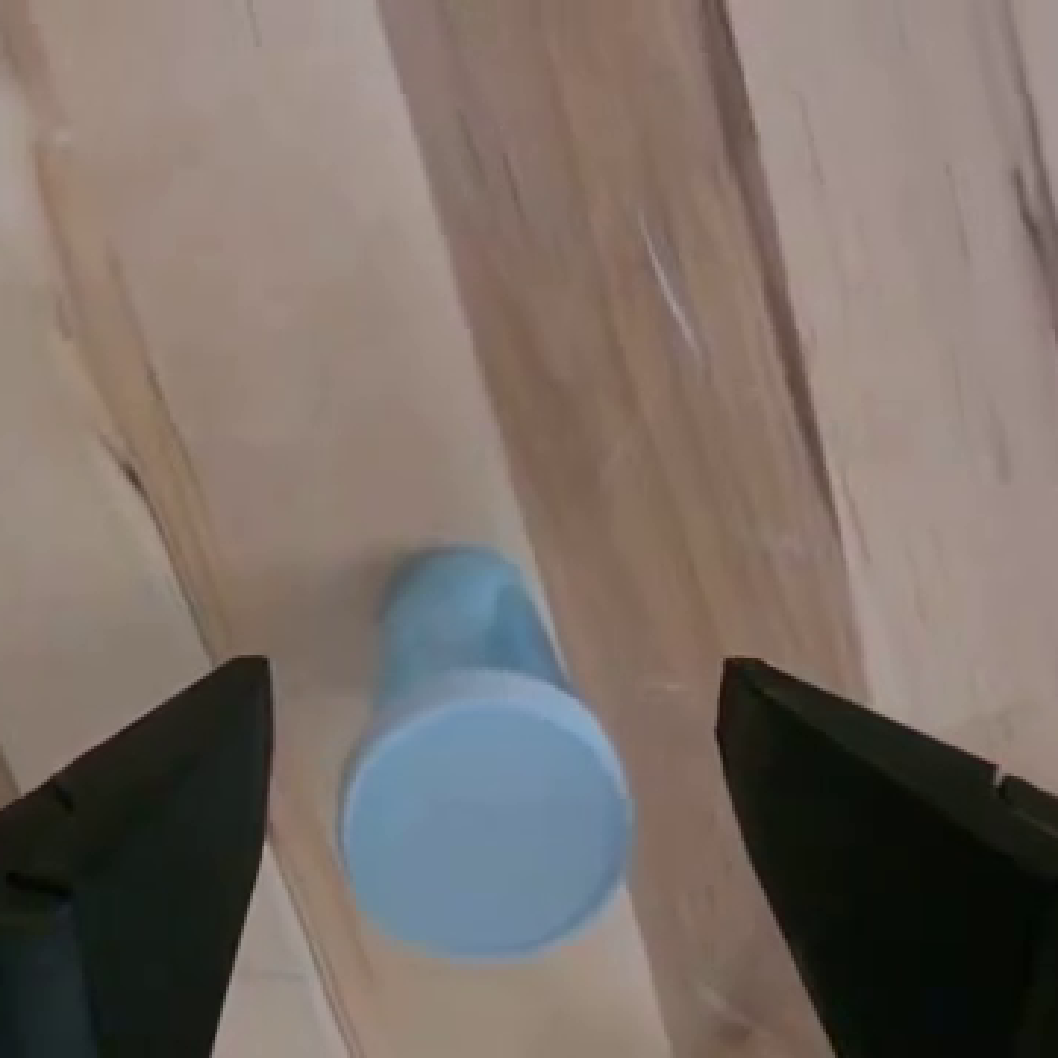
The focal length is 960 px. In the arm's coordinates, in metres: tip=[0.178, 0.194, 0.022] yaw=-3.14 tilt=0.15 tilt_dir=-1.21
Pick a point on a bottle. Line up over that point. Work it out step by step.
Bottle: at (483, 809)
Going straight down, the gripper lands at: (511, 691)
Gap right in the image: about -0.003 m
Gap up in the image: about -0.001 m
Image right, in the arm's axes = (cos(yaw), sin(yaw)) = (cos(-3.14), sin(-3.14)) = (-1.000, -0.002)
Image up, in the arm's axes = (-sin(yaw), cos(yaw)) = (0.002, -1.000)
Move = gap right * image right + gap up * image up = -0.003 * (-1.000, -0.002) + (-0.001) * (0.002, -1.000) = (0.003, 0.001) m
Goal = tip + move = (0.178, 0.194) + (0.003, 0.001) = (0.181, 0.195) m
Distance to move = sqrt(0.003^2 + 0.001^2) = 0.003 m
Lined up before the move (within 0.02 m)? 0.003 < 0.02, so yes
